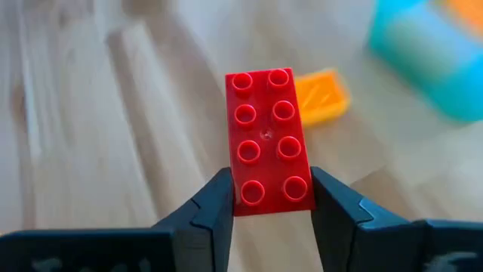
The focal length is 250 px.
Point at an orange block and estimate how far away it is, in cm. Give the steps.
Position in the image: (322, 97)
Edges: (314, 72), (328, 118)
Span in the image = √((328 - 314)² + (118 - 72)²) = 48 px
True span ≈ 3.8 cm
Depth = focal length × true span / span in the image = 250 × 3.8 / 48 = 19.8 cm
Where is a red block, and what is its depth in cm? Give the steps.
Position in the image: (270, 171)
Edges: (230, 145), (303, 138)
Span in the image = √((303 - 230)² + (145 - 138)²) = 73 px
True span ≈ 3.0 cm
Depth = focal length × true span / span in the image = 250 × 3.0 / 73 = 10.3 cm
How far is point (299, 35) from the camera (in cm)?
24.0
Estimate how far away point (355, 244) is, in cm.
6.2
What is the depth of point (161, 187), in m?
0.19
